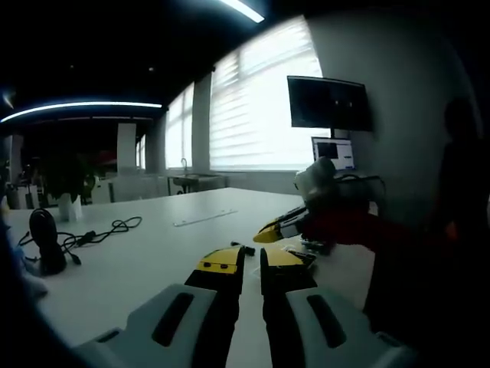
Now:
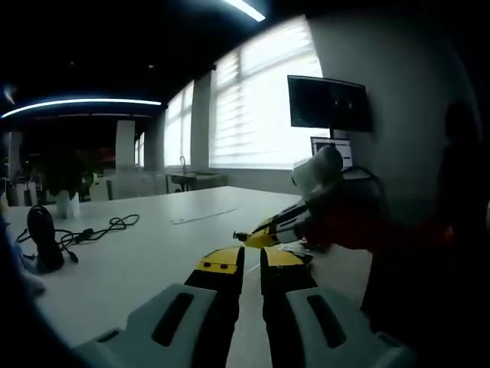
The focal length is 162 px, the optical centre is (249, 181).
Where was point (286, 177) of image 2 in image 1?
[287, 179]
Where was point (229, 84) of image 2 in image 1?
[228, 85]
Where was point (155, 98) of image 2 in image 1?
[156, 100]
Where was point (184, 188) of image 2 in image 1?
[185, 190]
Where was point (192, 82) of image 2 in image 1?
[192, 84]
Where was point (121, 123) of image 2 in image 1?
[122, 126]
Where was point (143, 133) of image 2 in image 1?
[144, 136]
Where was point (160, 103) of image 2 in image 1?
[160, 106]
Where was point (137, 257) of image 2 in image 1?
[139, 260]
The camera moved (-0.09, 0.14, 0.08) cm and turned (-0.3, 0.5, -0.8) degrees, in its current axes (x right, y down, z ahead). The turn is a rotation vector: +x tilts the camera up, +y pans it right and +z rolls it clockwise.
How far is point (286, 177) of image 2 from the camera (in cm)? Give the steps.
Same point in image 1: (287, 179)
Lens distortion: small
Without the rotation = (287, 179) rotated by (0.3, -0.5, 0.8) degrees = (286, 179)
Shift in y = 179 - 177 = 2 px, too small to triangulate
Depth by eye: about 172.9 cm
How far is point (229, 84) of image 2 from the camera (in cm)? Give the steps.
Same point in image 1: (228, 85)
Lens distortion: too large to triangulate
Depth by eye: about 221.2 cm
